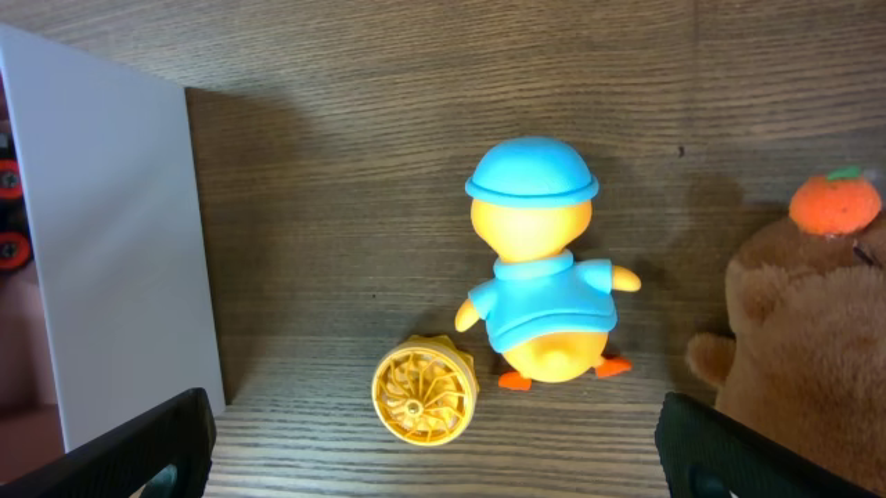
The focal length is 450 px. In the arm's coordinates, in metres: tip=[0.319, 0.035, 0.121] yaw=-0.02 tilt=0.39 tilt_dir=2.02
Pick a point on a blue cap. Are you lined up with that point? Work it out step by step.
Blue cap: at (533, 173)
Where the gripper would land: (482, 308)
Error right in the picture ≈ 0.021 m
Error up in the picture ≈ 0.056 m
Picture right, in the arm's axes = (cos(yaw), sin(yaw)) = (cos(-0.02), sin(-0.02)) = (1.000, -0.020)
Picture up, in the arm's axes = (-sin(yaw), cos(yaw)) = (0.020, 1.000)
Move = error right · picture right + error up · picture up = 0.021 · (1.000, -0.020) + 0.056 · (0.020, 1.000) = (0.022, 0.056) m
Target = tip + move = (0.319, 0.035) + (0.022, 0.056) = (0.341, 0.091) m
Length of the move = √(0.022² + 0.056²) = 0.060 m
Lined up (within 0.02 m)? 0.060 ≥ 0.02, so no
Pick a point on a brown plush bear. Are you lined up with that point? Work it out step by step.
Brown plush bear: at (795, 372)
Where the gripper would land: (482, 308)
Error right in the picture ≈ 0.106 m
Error up in the picture ≈ -0.010 m
Picture right, in the arm's axes = (cos(yaw), sin(yaw)) = (cos(-0.02), sin(-0.02)) = (1.000, -0.020)
Picture up, in the arm's axes = (-sin(yaw), cos(yaw)) = (0.020, 1.000)
Move = error right · picture right + error up · picture up = 0.106 · (1.000, -0.020) + (-0.010) · (0.020, 1.000) = (0.106, -0.012) m
Target = tip + move = (0.319, 0.035) + (0.106, -0.012) = (0.425, 0.023) m
Length of the move = √(0.106² + (-0.012)²) = 0.107 m
Lined up (within 0.02 m)? 0.107 ≥ 0.02, so no
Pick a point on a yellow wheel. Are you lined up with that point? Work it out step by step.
Yellow wheel: at (425, 388)
Where the gripper would land: (482, 308)
Error right in the picture ≈ -0.027 m
Error up in the picture ≈ -0.042 m
Picture right, in the arm's axes = (cos(yaw), sin(yaw)) = (cos(-0.02), sin(-0.02)) = (1.000, -0.020)
Picture up, in the arm's axes = (-sin(yaw), cos(yaw)) = (0.020, 1.000)
Move = error right · picture right + error up · picture up = -0.027 · (1.000, -0.020) + (-0.042) · (0.020, 1.000) = (-0.028, -0.041) m
Target = tip + move = (0.319, 0.035) + (-0.028, -0.041) = (0.291, -0.006) m
Length of the move = √((-0.028)² + (-0.041)²) = 0.050 m
Lined up (within 0.02 m)? 0.050 ≥ 0.02, so no
